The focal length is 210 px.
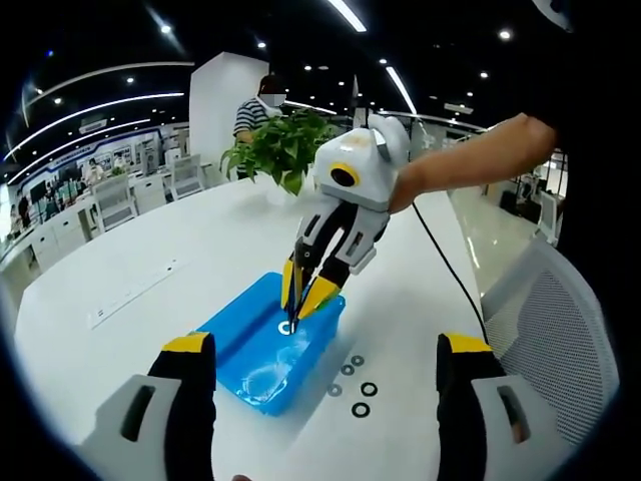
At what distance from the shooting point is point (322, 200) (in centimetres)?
22.6

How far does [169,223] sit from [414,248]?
0.766 meters

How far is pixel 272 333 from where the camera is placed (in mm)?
258

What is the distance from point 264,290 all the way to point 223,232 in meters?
0.323

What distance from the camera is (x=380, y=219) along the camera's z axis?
7.87 inches

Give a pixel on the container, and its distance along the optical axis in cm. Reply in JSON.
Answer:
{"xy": [245, 351], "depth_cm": 22.7}

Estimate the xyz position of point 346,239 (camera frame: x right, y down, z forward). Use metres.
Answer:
(0.020, -0.001, 0.203)

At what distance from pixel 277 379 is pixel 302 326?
8.8 cm

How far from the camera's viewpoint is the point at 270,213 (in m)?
0.660

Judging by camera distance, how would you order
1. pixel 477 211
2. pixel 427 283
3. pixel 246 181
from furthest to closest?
pixel 477 211 → pixel 246 181 → pixel 427 283

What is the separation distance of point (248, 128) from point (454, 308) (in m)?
1.550

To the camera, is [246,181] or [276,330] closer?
[276,330]

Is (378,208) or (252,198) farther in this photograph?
(252,198)

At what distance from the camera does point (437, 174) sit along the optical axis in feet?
0.751

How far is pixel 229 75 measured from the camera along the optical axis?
222.4 centimetres

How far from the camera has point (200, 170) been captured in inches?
91.91

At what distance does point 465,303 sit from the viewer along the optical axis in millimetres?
304

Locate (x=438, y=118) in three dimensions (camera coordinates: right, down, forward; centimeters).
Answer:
(310.2, -335.3, 446.4)
